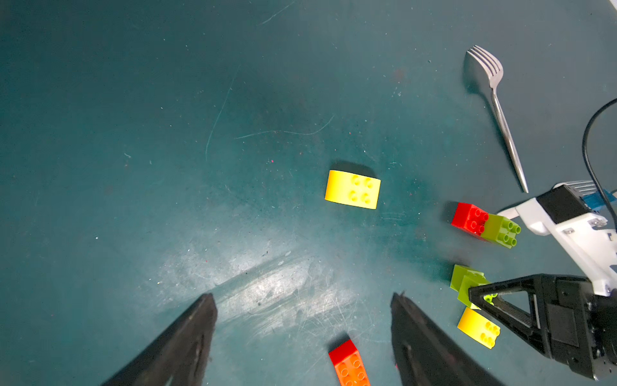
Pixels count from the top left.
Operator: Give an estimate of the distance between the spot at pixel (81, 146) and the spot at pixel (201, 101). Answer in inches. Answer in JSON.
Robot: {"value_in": 4.0}
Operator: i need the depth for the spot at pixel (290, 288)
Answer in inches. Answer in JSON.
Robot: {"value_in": 9.4}
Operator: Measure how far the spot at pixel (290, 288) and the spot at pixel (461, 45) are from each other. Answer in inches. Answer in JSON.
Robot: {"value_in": 14.2}
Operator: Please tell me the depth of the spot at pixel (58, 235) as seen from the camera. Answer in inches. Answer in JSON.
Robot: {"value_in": 7.1}
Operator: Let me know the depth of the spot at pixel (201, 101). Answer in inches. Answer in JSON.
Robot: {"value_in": 8.0}
